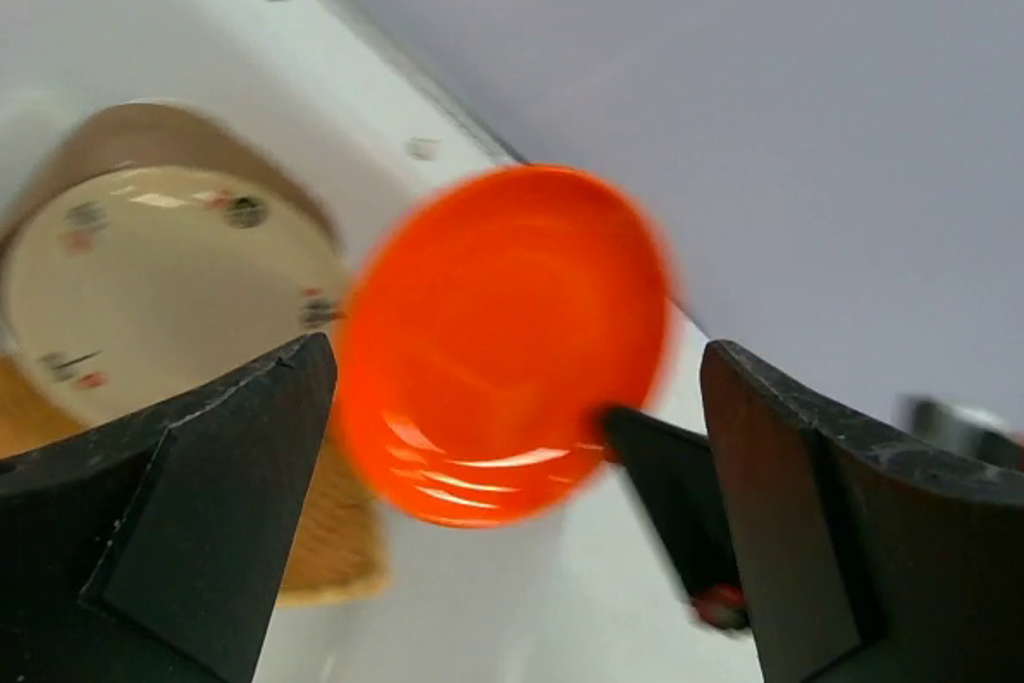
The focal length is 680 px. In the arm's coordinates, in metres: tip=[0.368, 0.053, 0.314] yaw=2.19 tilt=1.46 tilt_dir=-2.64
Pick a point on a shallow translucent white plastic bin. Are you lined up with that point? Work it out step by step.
Shallow translucent white plastic bin: pixel (124, 7)
Spot straight below the gripper: (98, 518)
Gap right in the image ≈ -0.078 m (measured in the arm's xy plane; from this camera angle, the point appears right of the landing spot)
Gap up in the image ≈ 0.294 m
Image right, in the arm's axes = (cos(yaw), sin(yaw)) = (cos(2.19), sin(2.19)) = (-0.580, 0.814)
Image up, in the arm's axes = (-sin(yaw), cos(yaw)) = (-0.814, -0.580)
Move = gap right × image right + gap up × image up = -0.078 × (-0.580, 0.814) + 0.294 × (-0.814, -0.580) = (-0.194, -0.234) m
Target = tip + move = (0.368, 0.053) + (-0.194, -0.234) = (0.174, -0.181) m
Distance to move = √((-0.194)² + (-0.234)²) = 0.304 m
Lined up (within 0.02 m)? 0.304 ≥ 0.02, so no
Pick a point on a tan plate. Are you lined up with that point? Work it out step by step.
Tan plate: pixel (155, 277)
Spot straight below the gripper: (98, 518)
Gap right in the image ≈ -0.025 m (measured in the arm's xy plane; from this camera angle, the point appears right of the landing spot)
Gap up in the image ≈ 0.096 m
Image right, in the arm's axes = (cos(yaw), sin(yaw)) = (cos(2.19), sin(2.19)) = (-0.580, 0.814)
Image up, in the arm's axes = (-sin(yaw), cos(yaw)) = (-0.814, -0.580)
Move = gap right × image right + gap up × image up = -0.025 × (-0.580, 0.814) + 0.096 × (-0.814, -0.580) = (-0.064, -0.076) m
Target = tip + move = (0.368, 0.053) + (-0.064, -0.076) = (0.304, -0.023) m
Distance to move = √((-0.064)² + (-0.076)²) = 0.099 m
Lined up (within 0.02 m)? 0.099 ≥ 0.02, so no
